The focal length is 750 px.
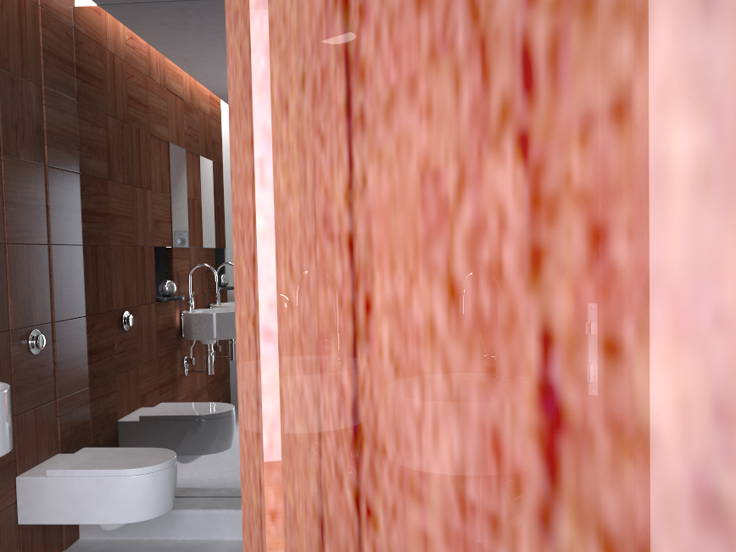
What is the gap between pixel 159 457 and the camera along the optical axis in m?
2.89

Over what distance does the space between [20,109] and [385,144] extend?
295 centimetres

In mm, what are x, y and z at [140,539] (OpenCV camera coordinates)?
(-978, 1133, 3205)

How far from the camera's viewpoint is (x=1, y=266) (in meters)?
2.71

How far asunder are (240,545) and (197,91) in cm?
195

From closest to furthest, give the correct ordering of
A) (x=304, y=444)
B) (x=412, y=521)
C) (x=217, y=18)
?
1. (x=412, y=521)
2. (x=304, y=444)
3. (x=217, y=18)

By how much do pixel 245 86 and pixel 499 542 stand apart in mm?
386

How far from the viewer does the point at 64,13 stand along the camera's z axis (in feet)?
10.6

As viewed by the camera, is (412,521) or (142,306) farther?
(142,306)

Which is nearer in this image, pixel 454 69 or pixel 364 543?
pixel 454 69

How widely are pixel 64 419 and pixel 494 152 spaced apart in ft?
10.7

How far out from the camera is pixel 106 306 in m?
3.36

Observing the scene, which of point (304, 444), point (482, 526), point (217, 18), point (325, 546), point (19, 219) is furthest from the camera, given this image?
point (217, 18)

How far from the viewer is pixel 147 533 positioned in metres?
3.21

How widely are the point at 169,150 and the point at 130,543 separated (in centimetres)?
170

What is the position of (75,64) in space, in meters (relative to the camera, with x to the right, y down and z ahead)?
(-1.29, -0.93, 3.33)

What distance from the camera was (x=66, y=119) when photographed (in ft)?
10.6

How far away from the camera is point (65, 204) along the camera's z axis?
10.5ft

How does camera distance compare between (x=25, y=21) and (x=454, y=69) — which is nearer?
(x=454, y=69)

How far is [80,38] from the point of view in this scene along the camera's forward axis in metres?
3.33

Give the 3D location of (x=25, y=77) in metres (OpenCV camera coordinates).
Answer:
(-1.32, -0.76, 2.92)

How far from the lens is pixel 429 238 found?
270 millimetres

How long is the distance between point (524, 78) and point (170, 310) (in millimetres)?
3266
